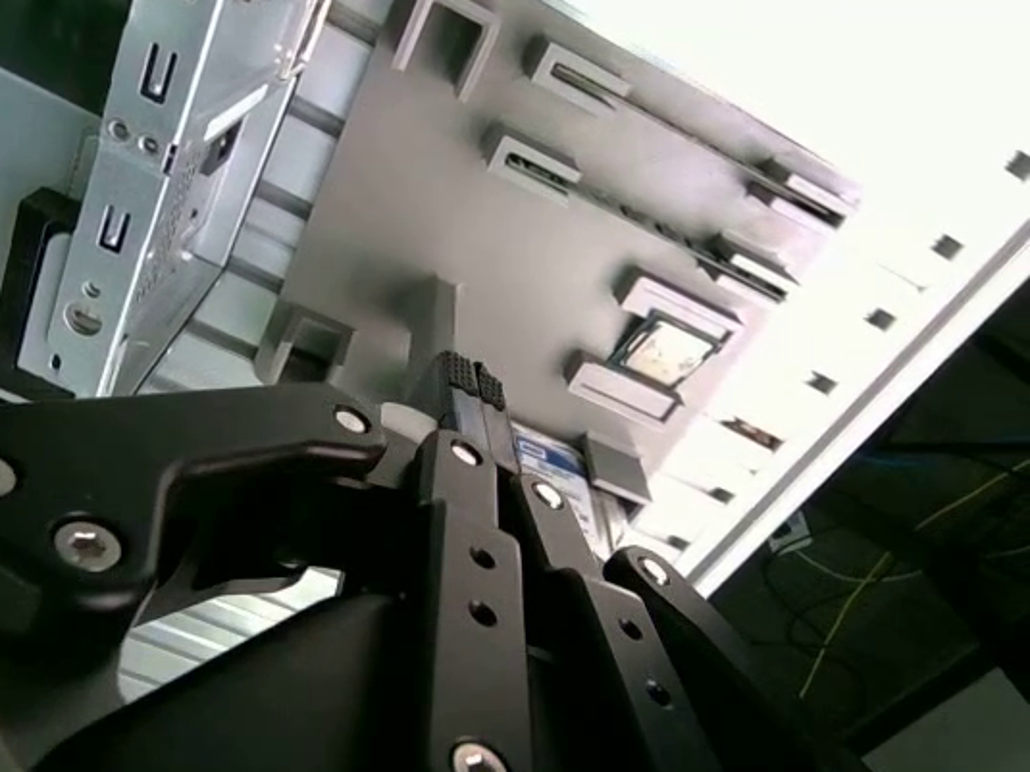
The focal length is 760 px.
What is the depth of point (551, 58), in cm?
28.3
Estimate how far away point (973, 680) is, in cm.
159.3
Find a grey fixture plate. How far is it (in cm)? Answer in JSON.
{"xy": [411, 206], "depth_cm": 33.9}
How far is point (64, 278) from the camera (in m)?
0.19
